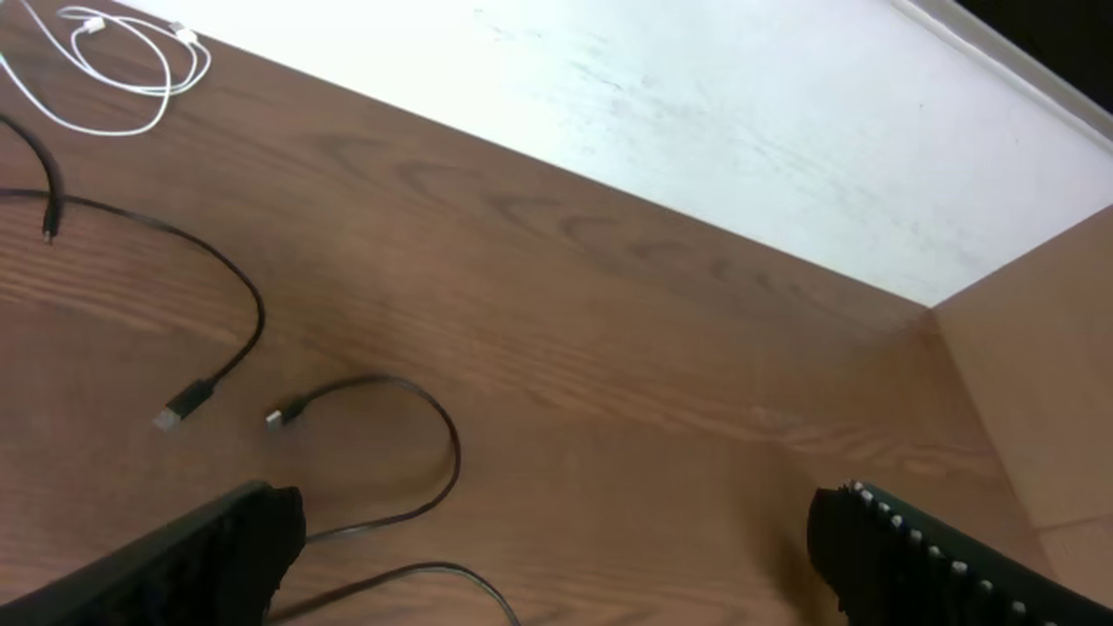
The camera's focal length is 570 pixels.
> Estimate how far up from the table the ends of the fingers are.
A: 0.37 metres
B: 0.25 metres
A
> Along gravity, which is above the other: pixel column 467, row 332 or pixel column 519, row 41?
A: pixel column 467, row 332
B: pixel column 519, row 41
B
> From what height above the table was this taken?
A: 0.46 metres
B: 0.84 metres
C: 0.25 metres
A
